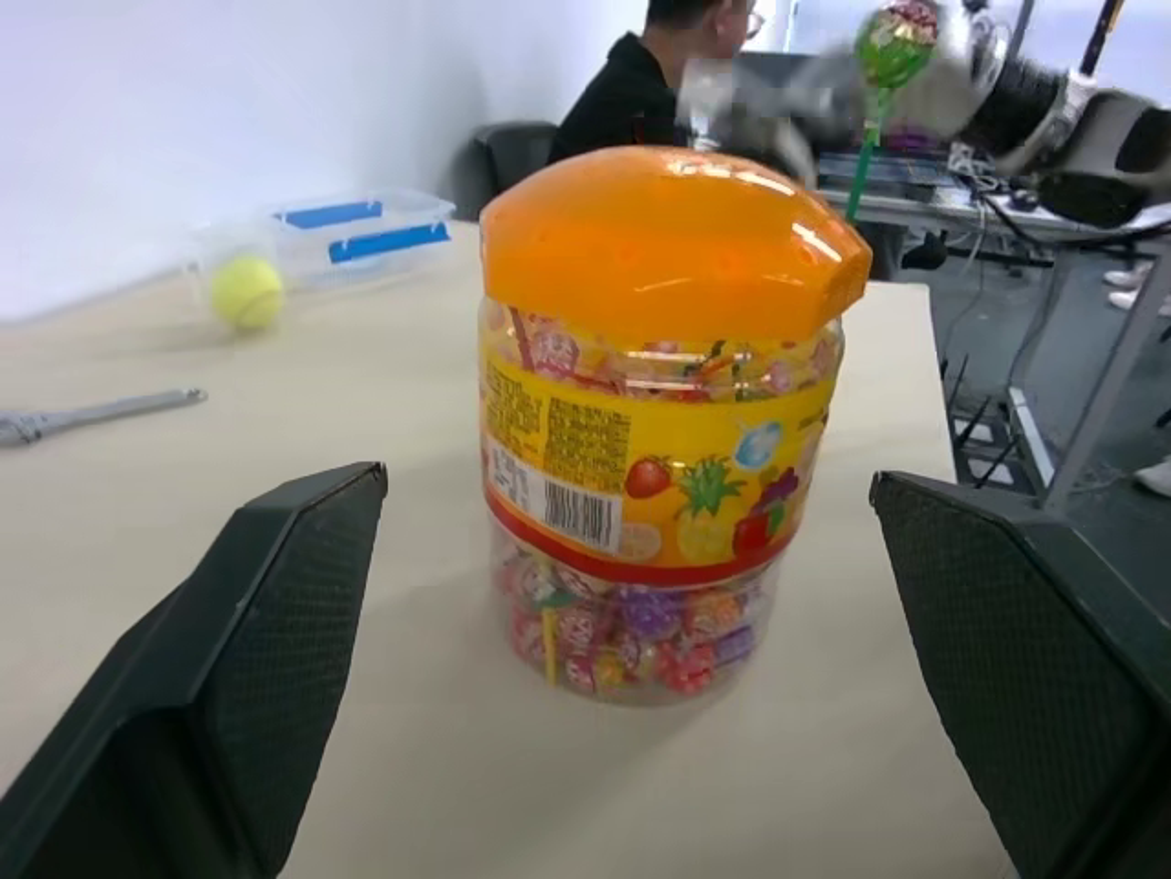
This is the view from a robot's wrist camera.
Lengthwise, the jar comes in at around 195 millimeters.
Side to side, the width of the jar is about 113 millimeters.
